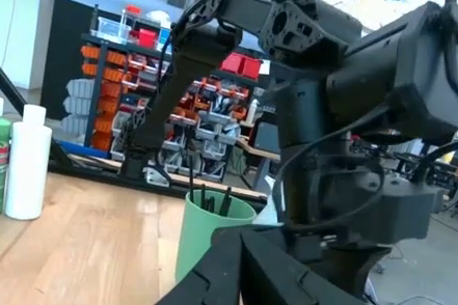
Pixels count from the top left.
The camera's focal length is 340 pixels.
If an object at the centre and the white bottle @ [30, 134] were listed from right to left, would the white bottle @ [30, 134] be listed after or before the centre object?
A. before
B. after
B
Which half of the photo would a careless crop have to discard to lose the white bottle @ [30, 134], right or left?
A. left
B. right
A
